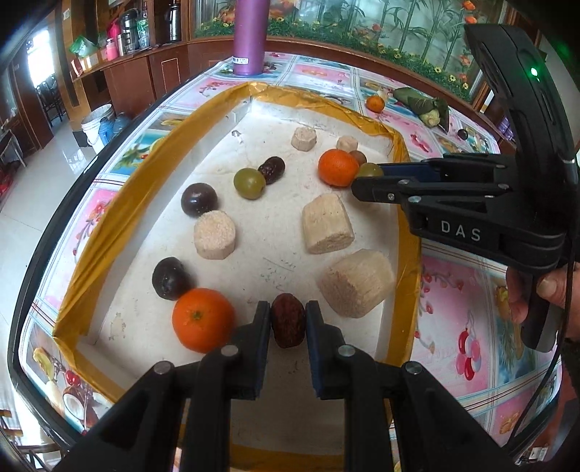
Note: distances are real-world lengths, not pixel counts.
Euclidean the spot at pixel (361, 214)–the spot at pixel (224, 306):
13.1 centimeters
closer to camera (the spot at pixel (368, 248) vs the spot at pixel (224, 306)):
the spot at pixel (224, 306)
distance between the spot at pixel (228, 354) and the spot at pixel (368, 248):
13.0 centimeters
the spot at pixel (241, 87) depth (from camera):
18.9 centimeters
the spot at pixel (272, 232) distance to camera:
16.0 centimeters
